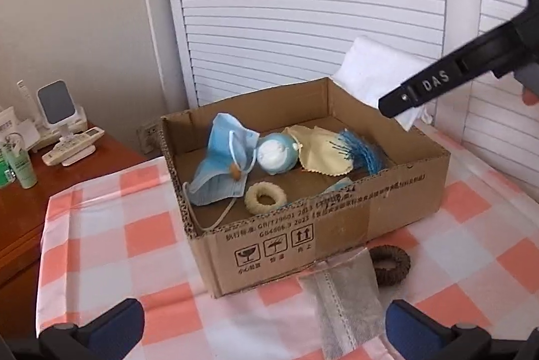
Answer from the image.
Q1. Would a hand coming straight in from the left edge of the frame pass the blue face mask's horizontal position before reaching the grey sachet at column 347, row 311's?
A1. yes

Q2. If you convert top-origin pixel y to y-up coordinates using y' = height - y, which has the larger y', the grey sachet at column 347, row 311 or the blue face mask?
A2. the blue face mask

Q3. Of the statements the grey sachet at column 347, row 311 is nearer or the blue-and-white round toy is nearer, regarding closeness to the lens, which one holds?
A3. the grey sachet is nearer

